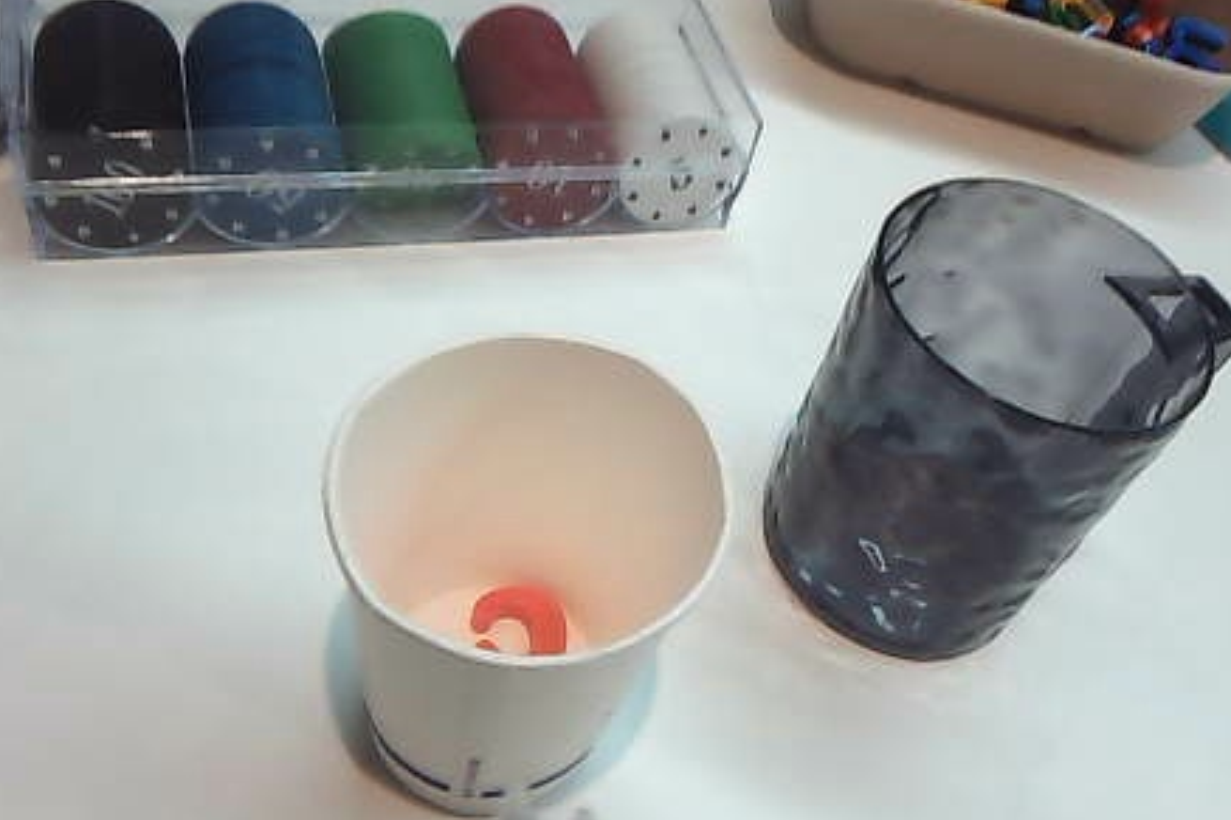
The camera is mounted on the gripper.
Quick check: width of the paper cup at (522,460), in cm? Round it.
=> approx. 7 cm
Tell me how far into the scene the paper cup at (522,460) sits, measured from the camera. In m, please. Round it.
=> approx. 0.27 m
